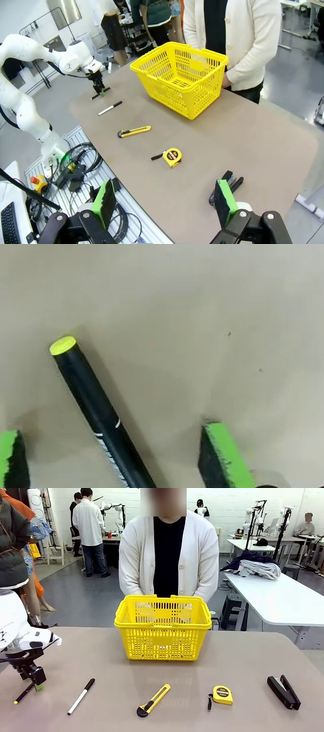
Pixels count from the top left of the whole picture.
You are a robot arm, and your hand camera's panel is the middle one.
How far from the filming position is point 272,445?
161 mm

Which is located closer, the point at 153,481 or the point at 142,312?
the point at 142,312

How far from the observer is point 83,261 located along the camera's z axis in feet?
0.411

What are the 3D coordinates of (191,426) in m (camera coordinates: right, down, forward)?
(0.011, 0.022, 0.154)

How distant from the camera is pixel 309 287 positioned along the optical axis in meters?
0.133

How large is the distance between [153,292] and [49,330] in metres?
0.037

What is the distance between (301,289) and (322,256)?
1.3 cm

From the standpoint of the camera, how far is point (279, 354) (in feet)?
0.470

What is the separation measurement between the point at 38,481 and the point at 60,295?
0.080 m

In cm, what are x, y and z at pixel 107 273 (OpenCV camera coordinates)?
(-1.7, -2.9, 12.7)

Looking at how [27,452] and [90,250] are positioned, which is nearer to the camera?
[90,250]

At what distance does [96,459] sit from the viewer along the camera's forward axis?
15.8 cm

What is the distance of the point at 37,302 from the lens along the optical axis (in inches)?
5.12

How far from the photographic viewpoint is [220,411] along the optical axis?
0.152 m

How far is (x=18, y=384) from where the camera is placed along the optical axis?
143mm

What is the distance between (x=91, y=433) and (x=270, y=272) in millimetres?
85

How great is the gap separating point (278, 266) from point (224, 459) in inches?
2.46

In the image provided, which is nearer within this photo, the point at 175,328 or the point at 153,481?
the point at 175,328

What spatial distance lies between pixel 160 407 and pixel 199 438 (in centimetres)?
2.1

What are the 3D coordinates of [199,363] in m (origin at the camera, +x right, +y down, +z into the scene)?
(0.013, -0.001, 0.143)

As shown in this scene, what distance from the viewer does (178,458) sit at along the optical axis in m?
0.160
